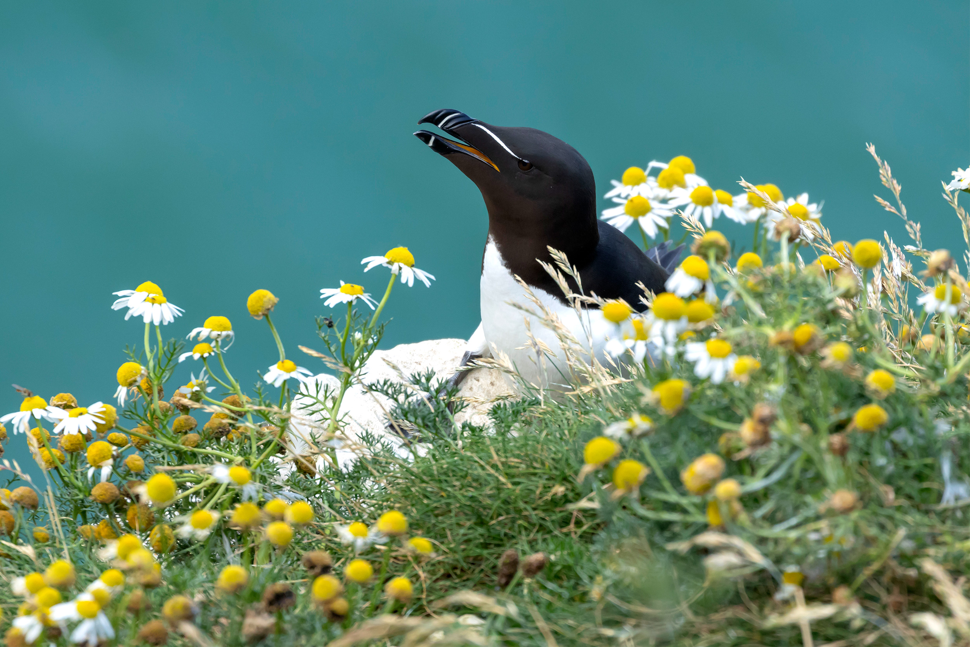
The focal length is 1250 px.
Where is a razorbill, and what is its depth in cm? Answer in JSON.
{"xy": [525, 237], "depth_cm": 62.0}
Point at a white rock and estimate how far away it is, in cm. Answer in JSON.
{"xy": [408, 365], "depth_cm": 78.5}
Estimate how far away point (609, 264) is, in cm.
63.5
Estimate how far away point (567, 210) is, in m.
0.612
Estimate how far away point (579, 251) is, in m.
0.626
